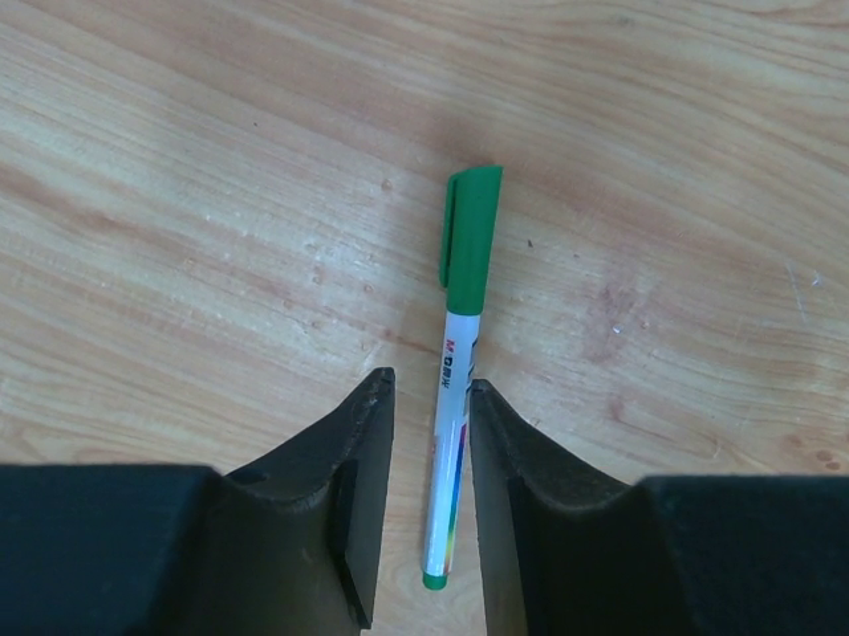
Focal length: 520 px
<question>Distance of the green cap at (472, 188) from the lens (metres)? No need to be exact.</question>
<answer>Estimated at 0.14 metres.</answer>
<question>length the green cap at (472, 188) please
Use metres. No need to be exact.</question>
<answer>0.04 metres end to end.</answer>
